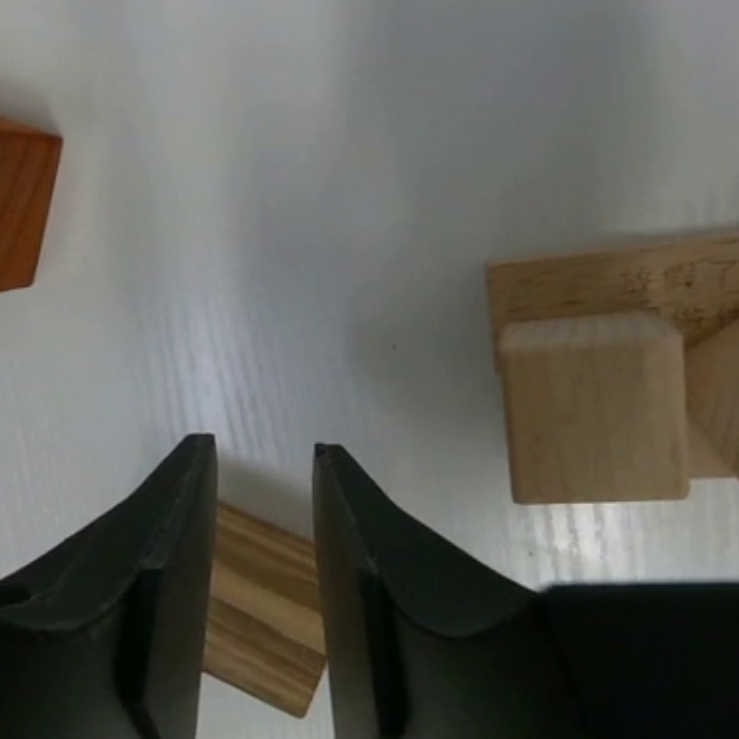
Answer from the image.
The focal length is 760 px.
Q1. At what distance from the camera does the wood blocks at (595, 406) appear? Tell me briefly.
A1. The z-distance from the camera to the wood blocks at (595, 406) is 13.2 cm.

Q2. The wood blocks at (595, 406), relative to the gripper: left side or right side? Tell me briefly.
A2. To bring the tool in line with the wood blocks at (595, 406), nudge it right.

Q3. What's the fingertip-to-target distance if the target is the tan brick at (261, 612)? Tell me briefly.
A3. The gap from the gripper tips to the tan brick at (261, 612) is around 4.7 cm.

